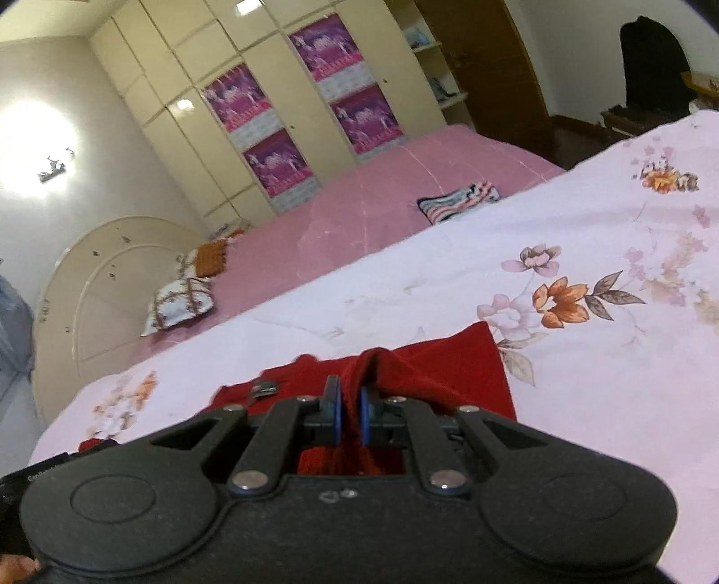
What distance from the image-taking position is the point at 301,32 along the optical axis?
1.796 meters

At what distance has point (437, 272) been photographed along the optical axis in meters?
0.360

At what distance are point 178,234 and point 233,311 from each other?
1.258 metres

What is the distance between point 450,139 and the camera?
150.9 cm

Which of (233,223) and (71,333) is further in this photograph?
(233,223)

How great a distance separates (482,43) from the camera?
7.008 ft

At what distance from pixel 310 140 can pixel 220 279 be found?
130.7 centimetres

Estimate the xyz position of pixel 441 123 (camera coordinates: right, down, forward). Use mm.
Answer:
(723, -1406, 2252)

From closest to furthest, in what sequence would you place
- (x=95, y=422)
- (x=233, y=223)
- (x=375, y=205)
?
(x=95, y=422) → (x=375, y=205) → (x=233, y=223)

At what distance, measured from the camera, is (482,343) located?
237mm

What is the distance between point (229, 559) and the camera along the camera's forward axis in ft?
0.124

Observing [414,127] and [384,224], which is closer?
[384,224]

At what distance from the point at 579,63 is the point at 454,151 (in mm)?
1971

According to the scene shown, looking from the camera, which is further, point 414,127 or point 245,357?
point 414,127

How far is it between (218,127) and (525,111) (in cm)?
277.8

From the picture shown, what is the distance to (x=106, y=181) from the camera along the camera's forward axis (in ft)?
5.460

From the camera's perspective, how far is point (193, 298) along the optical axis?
4.722ft

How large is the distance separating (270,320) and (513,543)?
1.471ft

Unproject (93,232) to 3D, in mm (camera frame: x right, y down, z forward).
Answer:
(-1417, -400, 1420)

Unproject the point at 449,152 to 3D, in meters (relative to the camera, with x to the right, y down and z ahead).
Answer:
(0.457, -0.691, 1.362)

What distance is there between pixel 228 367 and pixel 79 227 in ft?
5.725

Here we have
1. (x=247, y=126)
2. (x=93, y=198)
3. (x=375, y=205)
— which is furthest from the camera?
(x=247, y=126)

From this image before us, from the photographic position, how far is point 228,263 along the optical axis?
1.886m
